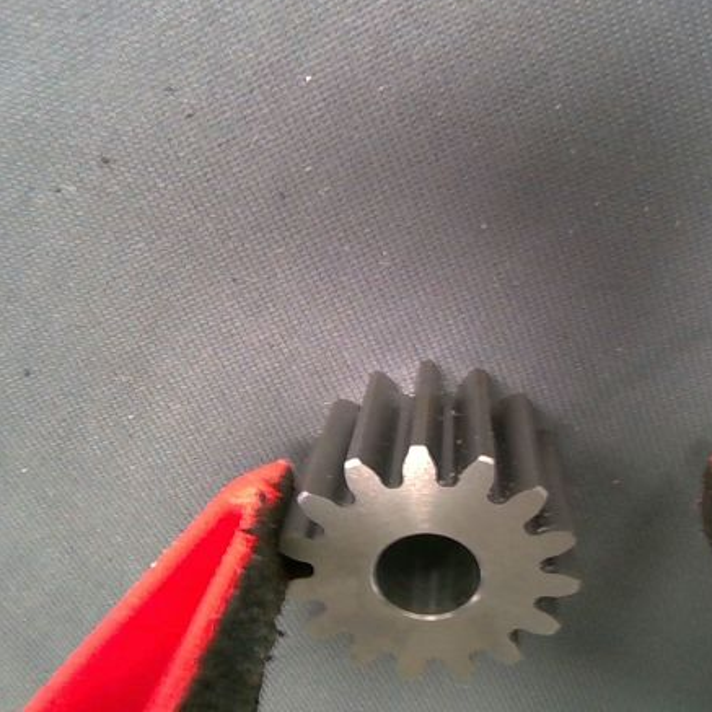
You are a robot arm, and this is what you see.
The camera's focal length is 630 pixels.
Quick check: the silver planetary gear wider than 0.021 meters?

Yes

